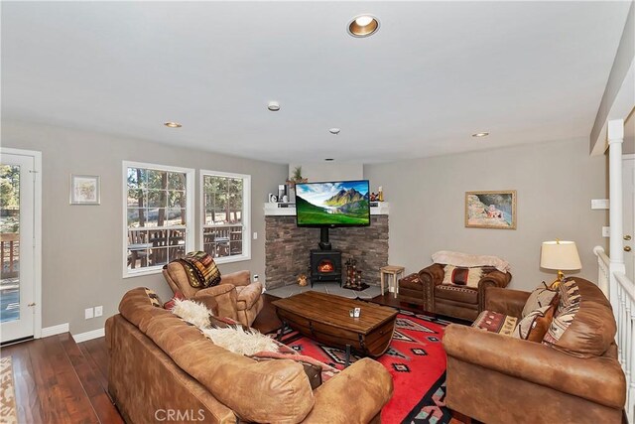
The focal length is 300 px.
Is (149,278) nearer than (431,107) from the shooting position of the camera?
No

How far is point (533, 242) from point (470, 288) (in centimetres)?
114

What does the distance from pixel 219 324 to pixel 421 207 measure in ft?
14.2

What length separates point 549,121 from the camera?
3.29 m

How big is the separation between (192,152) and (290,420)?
4.30 meters

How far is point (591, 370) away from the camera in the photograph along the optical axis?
5.49 feet

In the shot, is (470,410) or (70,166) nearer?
(470,410)

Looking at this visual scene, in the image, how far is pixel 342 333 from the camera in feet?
9.42

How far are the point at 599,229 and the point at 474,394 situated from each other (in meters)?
3.27

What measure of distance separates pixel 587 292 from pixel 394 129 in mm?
2353

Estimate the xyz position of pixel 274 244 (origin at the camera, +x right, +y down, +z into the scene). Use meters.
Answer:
(-0.84, 0.64, 5.91)

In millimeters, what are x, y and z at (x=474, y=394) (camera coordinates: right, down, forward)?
(1084, 1259, 2084)

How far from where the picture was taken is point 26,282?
325cm

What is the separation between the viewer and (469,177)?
16.1 ft

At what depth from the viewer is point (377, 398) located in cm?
151

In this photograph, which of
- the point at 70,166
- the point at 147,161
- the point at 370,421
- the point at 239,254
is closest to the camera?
the point at 370,421

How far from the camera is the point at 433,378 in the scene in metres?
2.74

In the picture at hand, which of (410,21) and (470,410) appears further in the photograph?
(470,410)

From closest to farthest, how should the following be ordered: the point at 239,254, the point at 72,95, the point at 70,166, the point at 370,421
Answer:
the point at 370,421, the point at 72,95, the point at 70,166, the point at 239,254

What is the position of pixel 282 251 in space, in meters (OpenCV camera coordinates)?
(-0.70, 0.79, 6.05)

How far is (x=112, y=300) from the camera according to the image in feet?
12.5

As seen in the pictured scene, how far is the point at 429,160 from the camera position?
536 centimetres

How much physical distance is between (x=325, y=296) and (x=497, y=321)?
73.3 inches
